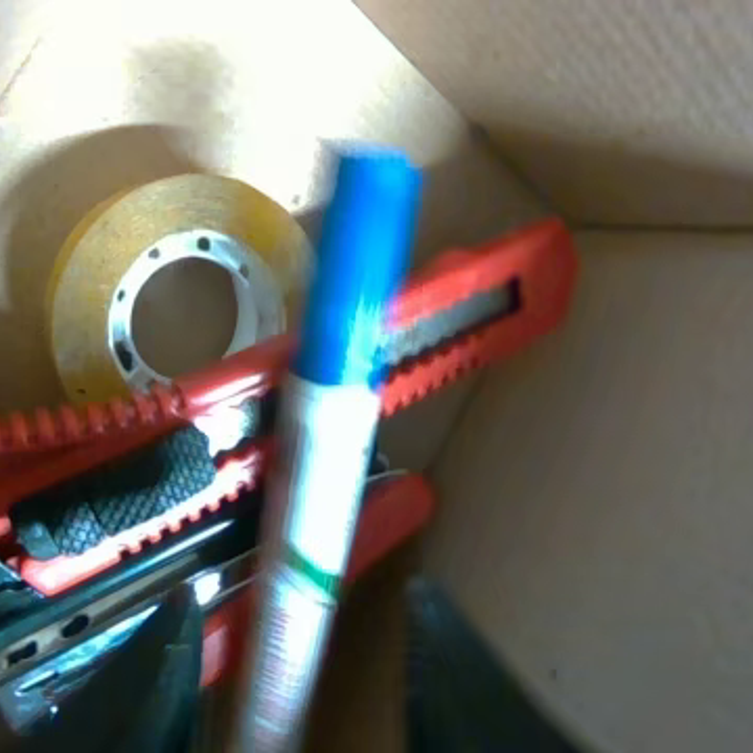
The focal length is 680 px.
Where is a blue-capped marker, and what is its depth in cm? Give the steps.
Pixel: (327, 394)
Edges: (280, 443), (368, 460)
Apparent size = sqrt((368 - 280)^2 + (460 - 443)^2) = 90 px
Real size ≈ 1.6 cm
Distance from the camera = focal length * real size / apparent size = 680 * 1.6 / 90 = 12.1 cm
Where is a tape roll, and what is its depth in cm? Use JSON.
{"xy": [185, 218], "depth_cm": 12.7}
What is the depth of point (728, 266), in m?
0.140
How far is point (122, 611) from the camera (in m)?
0.138
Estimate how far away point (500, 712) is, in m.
0.062
